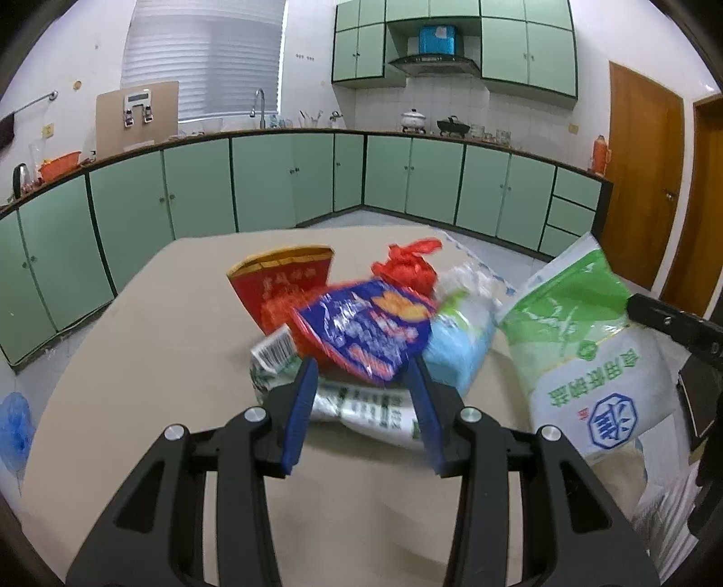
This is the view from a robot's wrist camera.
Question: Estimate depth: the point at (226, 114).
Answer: 63.0 inches

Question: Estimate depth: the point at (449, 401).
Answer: 3.4 inches

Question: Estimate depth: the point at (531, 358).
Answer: 7.2 inches

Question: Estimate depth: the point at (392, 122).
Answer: 100.0 inches

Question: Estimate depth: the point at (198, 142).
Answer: 45.0 inches

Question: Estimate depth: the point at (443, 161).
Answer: 77.7 inches

